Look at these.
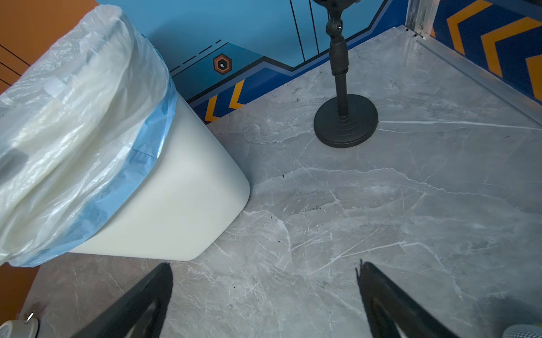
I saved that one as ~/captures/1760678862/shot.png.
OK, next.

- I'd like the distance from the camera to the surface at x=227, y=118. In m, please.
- 0.530 meters
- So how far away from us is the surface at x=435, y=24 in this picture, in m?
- 0.427 meters
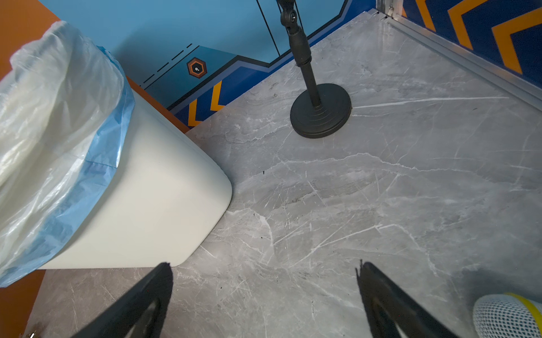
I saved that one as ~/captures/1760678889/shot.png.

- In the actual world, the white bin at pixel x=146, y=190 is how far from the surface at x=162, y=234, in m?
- 0.082 meters
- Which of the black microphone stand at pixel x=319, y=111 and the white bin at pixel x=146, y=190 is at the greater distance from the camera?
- the black microphone stand
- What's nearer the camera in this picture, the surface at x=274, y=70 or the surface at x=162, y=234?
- the surface at x=162, y=234
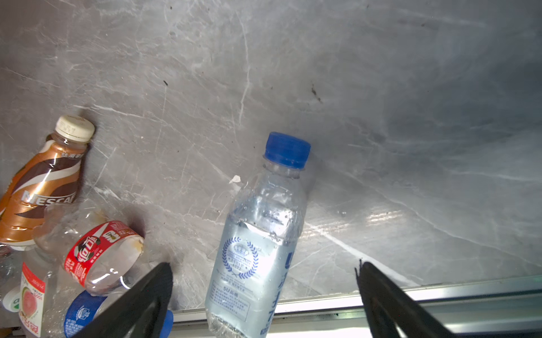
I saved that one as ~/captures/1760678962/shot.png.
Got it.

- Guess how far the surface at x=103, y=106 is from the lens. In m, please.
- 0.239 meters
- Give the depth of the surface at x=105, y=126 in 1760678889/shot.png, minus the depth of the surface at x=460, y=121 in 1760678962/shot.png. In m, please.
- 0.043 meters
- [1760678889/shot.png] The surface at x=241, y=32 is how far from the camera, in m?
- 0.429 meters
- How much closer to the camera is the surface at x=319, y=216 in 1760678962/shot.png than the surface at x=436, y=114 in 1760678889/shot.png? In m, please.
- 0.108 meters
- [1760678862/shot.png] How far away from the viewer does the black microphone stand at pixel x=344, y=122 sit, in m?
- 0.350 meters
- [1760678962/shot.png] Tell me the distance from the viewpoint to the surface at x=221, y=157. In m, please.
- 0.193 meters
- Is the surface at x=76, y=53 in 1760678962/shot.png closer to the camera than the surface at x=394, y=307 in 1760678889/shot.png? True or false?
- false
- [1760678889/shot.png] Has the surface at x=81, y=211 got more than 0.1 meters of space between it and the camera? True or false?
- true
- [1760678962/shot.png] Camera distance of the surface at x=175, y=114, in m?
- 0.205 meters
